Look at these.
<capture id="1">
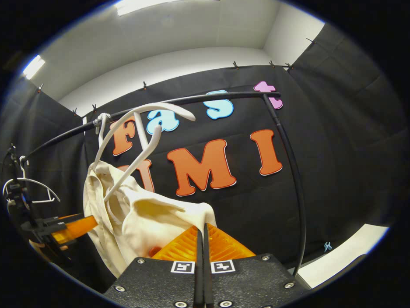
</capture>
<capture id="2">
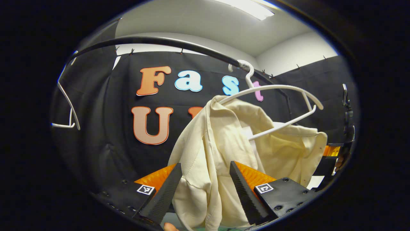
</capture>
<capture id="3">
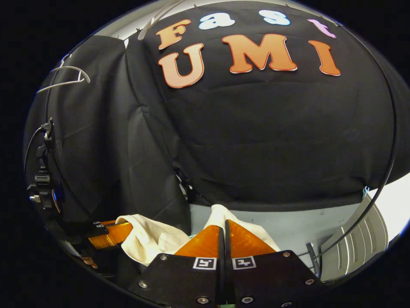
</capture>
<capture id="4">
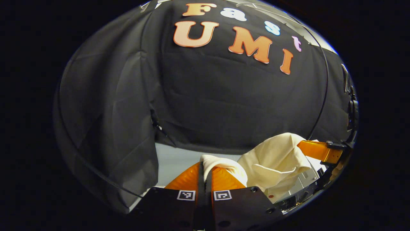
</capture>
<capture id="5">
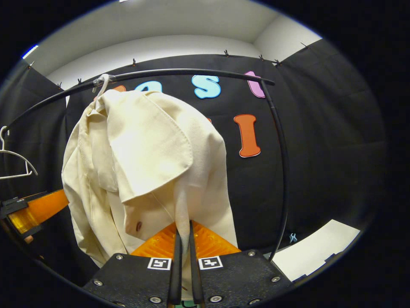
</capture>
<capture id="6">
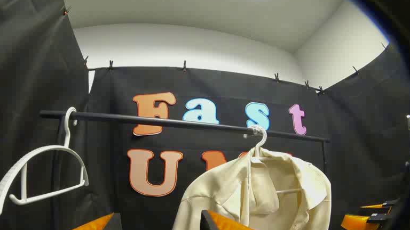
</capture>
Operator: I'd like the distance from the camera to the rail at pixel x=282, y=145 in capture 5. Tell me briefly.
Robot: Depth: 32.8 cm.
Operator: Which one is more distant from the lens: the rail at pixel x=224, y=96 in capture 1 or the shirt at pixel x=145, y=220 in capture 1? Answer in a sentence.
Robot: The rail is deeper.
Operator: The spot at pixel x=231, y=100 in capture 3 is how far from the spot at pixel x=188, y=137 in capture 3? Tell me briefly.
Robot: About 39.3 cm apart.
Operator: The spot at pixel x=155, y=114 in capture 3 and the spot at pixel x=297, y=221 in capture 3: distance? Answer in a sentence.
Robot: I'd say 142.2 cm.
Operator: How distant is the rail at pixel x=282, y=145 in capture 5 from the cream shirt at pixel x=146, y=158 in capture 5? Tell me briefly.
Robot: Straight line: 34.0 cm.
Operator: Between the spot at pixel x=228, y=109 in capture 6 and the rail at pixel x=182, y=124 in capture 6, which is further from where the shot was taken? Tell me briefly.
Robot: The spot at pixel x=228, y=109 in capture 6.
